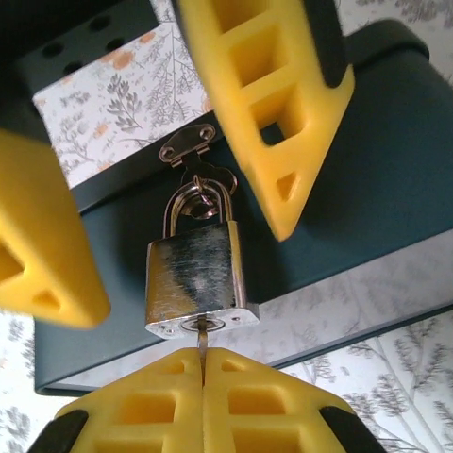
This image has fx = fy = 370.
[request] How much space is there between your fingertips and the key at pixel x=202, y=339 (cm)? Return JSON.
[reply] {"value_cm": 0.7}
